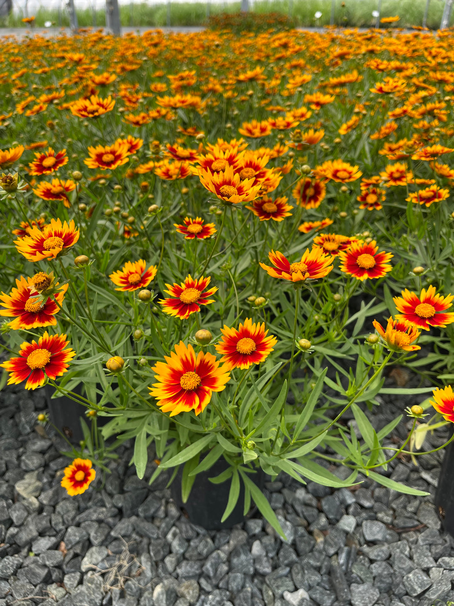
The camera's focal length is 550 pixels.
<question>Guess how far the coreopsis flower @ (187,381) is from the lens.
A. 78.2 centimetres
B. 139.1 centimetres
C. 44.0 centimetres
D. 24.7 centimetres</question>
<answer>C.</answer>
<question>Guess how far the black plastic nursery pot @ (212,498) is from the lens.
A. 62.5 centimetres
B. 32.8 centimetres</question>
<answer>A.</answer>
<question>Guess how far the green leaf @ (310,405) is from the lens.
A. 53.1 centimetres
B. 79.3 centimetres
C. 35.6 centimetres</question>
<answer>A.</answer>
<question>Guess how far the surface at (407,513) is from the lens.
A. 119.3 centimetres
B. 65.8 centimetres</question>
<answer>B.</answer>
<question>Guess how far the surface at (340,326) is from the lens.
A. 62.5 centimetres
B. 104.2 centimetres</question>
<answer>A.</answer>
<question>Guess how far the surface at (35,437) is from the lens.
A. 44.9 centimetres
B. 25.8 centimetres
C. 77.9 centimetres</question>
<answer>C.</answer>
